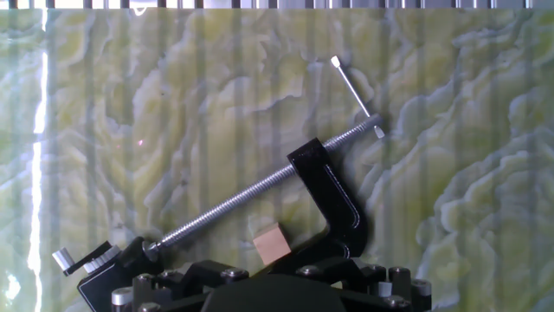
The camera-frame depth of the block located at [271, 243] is 38.4 cm.
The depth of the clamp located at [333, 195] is 39.1 cm.
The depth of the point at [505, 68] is 41.0 cm.
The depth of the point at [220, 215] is 39.2 cm.
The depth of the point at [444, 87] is 40.9 cm.
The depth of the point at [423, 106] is 40.8 cm.
